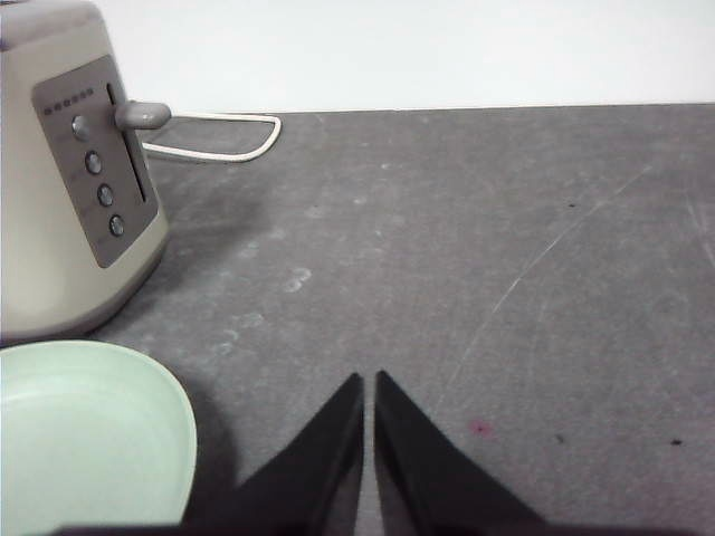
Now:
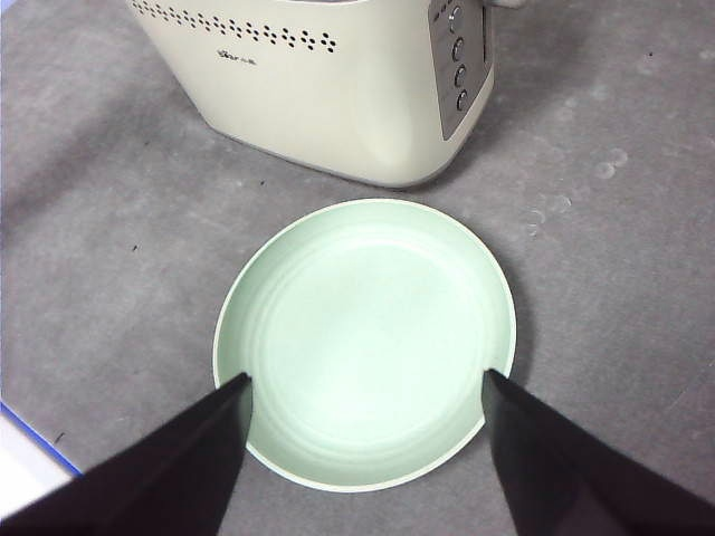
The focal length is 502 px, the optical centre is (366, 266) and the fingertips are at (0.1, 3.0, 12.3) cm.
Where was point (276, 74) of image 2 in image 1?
out of view
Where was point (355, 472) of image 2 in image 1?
out of view
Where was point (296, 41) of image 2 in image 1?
out of view
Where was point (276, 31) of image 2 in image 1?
out of view
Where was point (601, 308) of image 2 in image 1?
[309, 402]
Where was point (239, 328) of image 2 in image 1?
out of view
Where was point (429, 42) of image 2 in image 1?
[44, 137]
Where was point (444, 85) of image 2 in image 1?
[80, 197]
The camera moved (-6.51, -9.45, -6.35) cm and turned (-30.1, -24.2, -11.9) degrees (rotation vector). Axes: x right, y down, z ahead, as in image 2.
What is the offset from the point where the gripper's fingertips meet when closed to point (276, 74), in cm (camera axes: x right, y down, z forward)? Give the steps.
In image 1: out of view, so can't triangulate
Estimated depth ≈ 32.9 cm
Right of the camera = (x - centre x) × depth / focal length = (276 - 366) × 32.9 / 502 = -5.9 cm
Down from the camera = (y - centre y) × depth / focal length = (74 - 266) × 32.9 / 502 = -12.6 cm
From the fingertips = (right, down, depth) - fingertips = (-5.9, -12.6, 32.9) - (0.1, 3.0, 12.3) = (-6.0, -15.6, 20.6) cm
Between the fingers? no
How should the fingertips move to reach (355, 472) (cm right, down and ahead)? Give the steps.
In image 1: out of view, so can't triangulate
Estimated depth ≈ 29.4 cm
Right of the camera = (x - centre x) × depth / focal length = (355 - 366) × 29.4 / 502 = -0.6 cm
Down from the camera = (y - centre y) × depth / focal length = (472 - 266) × 29.4 / 502 = 12.1 cm
From the fingertips = (right, down, depth) - fingertips = (-0.6, 12.1, 29.4) - (0.1, 3.0, 12.3) = (-0.7, 9.1, 17.1) cm
Between the fingers? no
